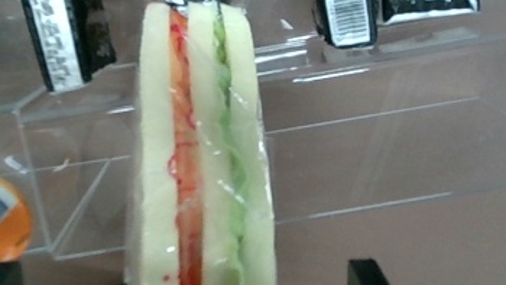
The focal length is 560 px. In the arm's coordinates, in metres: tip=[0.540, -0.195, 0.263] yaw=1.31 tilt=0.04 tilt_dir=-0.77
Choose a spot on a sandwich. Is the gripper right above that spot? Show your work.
Sandwich: at (198, 175)
Where the gripper would land: (202, 199)
Error right in the picture ≈ -0.002 m
Error up in the picture ≈ 0.007 m
Picture right, in the arm's axes = (cos(yaw), sin(yaw)) = (cos(1.31), sin(1.31)) = (0.258, 0.966)
Picture up, in the arm's axes = (-sin(yaw), cos(yaw)) = (-0.966, 0.258)
Move = error right · picture right + error up · picture up = -0.002 · (0.258, 0.966) + 0.007 · (-0.966, 0.258) = (-0.007, 0.000) m
Target = tip + move = (0.540, -0.195) + (-0.007, 0.000) = (0.533, -0.195) m
Length of the move = √((-0.007)² + 0.000²) = 0.007 m
Lined up (within 0.02 m)? 0.007 < 0.02, so yes
